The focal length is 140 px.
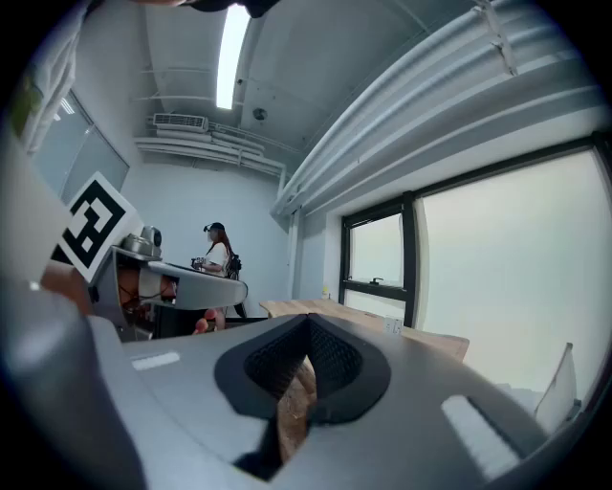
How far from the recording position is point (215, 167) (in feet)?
7.249

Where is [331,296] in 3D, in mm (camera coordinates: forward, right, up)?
(1744, 288, -681)

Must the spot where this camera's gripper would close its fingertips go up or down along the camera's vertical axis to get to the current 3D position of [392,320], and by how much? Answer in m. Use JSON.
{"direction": "down", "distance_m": 0.335}

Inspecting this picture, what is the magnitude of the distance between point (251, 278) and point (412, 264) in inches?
86.58

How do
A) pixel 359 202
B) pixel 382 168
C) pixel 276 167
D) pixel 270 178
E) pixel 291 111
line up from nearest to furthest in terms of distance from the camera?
pixel 382 168
pixel 359 202
pixel 291 111
pixel 276 167
pixel 270 178

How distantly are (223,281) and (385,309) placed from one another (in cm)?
153.5

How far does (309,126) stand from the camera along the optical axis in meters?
1.920

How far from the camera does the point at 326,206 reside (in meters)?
1.882

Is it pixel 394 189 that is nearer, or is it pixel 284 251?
pixel 394 189

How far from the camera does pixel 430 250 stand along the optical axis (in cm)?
96.9

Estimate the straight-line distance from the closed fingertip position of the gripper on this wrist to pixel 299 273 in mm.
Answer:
2289

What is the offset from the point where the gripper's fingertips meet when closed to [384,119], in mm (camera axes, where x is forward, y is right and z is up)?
(576, 490, 831)

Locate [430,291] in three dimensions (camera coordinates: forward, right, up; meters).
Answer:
(0.917, 0.977, -0.393)

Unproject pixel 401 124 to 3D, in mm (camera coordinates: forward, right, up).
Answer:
(665, 584, 740)

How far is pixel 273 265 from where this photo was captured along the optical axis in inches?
95.68

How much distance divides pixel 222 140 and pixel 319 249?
93.65 inches

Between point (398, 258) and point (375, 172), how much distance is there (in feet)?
2.724

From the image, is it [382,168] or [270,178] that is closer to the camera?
[382,168]

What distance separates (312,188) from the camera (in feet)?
5.312

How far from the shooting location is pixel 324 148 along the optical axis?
1020 mm

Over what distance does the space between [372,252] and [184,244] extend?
2706mm

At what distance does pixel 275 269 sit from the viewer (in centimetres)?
244.4

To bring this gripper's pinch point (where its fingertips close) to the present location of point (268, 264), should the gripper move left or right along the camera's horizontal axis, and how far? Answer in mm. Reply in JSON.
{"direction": "left", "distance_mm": 680}

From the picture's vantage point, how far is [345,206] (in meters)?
1.600

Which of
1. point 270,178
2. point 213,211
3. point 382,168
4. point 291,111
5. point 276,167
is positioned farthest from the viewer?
point 270,178

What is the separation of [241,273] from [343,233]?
169.6 centimetres

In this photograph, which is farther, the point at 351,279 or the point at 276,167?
the point at 276,167
